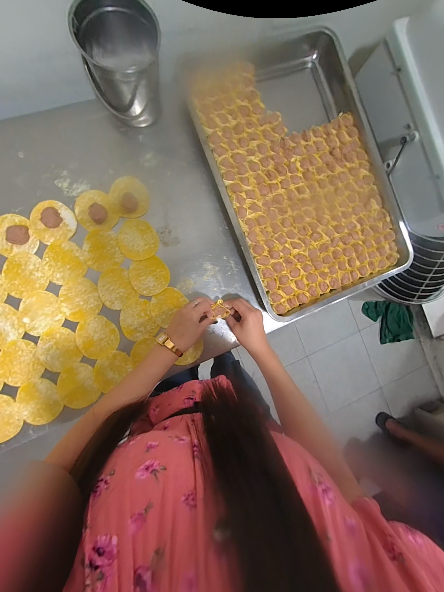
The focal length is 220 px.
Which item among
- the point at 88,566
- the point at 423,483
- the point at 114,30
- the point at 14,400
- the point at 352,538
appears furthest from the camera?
the point at 423,483

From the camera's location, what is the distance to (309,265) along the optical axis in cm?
49.2

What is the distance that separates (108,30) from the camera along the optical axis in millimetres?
369

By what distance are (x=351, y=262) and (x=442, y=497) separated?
4.436 feet

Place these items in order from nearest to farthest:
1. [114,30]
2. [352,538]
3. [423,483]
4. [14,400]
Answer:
[352,538], [114,30], [14,400], [423,483]

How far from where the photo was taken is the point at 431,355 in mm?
1429

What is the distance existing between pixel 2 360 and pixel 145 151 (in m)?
0.510

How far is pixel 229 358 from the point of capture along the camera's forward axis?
790 millimetres

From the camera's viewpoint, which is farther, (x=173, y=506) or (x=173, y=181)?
(x=173, y=181)

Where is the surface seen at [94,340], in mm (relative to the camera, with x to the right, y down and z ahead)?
(-259, 92, 446)

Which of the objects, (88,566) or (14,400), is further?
(14,400)

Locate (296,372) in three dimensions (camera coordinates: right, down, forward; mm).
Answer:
(464, 473, 1358)

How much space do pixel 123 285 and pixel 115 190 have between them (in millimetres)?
201

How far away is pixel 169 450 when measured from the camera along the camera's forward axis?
199 mm

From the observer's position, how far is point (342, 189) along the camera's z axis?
0.510 meters

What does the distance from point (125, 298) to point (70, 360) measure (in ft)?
0.532

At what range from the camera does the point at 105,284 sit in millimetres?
453

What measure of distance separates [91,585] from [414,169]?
34.75 inches

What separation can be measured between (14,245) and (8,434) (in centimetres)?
36.5

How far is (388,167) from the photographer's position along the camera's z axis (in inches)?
23.04

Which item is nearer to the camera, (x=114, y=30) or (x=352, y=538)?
(x=352, y=538)

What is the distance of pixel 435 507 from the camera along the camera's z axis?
102.2cm

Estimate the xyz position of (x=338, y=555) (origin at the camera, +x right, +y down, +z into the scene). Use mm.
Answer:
(79, 176, 148)
